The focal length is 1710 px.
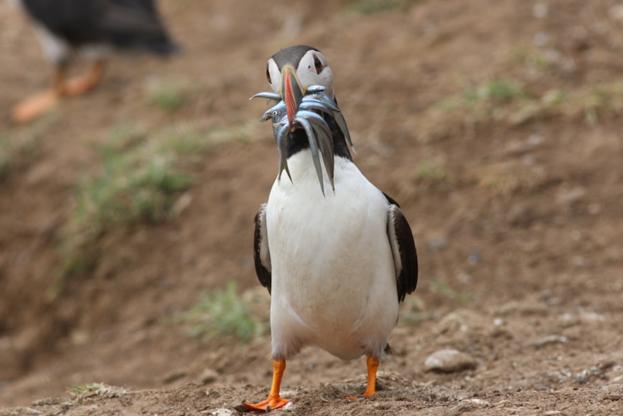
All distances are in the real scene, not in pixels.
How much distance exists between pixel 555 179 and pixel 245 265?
7.72 ft

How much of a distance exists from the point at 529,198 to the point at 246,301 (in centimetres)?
237

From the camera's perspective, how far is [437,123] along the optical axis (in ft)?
45.6

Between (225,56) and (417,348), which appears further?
(225,56)

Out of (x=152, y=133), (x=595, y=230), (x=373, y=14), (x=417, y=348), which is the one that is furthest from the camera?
(x=373, y=14)

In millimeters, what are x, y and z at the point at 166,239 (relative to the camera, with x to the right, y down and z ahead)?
(-1154, 252, 13590)

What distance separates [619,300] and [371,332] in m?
3.22

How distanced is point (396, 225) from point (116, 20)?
1245cm

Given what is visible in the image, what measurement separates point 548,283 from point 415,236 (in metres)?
1.37

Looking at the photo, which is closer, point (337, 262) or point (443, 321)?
point (337, 262)

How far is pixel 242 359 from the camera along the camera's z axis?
1017 cm

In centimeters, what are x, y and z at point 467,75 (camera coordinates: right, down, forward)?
(136, -116, 1494)

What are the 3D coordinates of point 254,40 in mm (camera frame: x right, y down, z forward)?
(-705, -2076, 21190)

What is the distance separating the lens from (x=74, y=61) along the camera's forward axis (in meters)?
20.3

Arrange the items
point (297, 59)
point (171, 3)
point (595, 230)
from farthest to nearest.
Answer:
1. point (171, 3)
2. point (595, 230)
3. point (297, 59)

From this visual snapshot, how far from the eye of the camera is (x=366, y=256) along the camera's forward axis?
23.6 feet

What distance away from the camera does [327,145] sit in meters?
6.93

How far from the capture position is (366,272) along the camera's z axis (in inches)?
285

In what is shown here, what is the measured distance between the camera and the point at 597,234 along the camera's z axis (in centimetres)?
1165

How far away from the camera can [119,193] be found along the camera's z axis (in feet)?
46.7

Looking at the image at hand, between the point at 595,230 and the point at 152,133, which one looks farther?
the point at 152,133

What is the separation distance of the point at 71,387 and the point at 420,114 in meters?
5.17

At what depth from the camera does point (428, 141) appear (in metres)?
13.7
